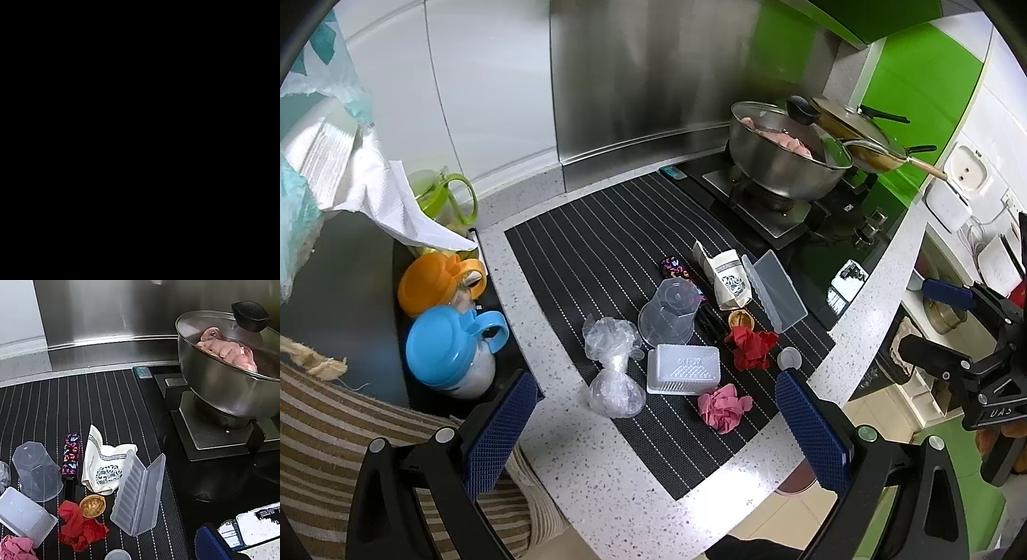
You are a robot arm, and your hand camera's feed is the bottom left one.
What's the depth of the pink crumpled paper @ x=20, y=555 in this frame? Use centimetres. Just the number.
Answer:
22.5
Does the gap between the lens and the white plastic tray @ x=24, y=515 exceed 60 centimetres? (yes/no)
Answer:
no
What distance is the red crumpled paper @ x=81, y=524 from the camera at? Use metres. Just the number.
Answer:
0.261
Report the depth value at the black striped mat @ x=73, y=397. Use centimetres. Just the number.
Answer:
48.1
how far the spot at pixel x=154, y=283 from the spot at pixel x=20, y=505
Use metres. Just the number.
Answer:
0.475
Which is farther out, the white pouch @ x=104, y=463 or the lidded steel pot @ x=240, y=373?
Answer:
white pouch
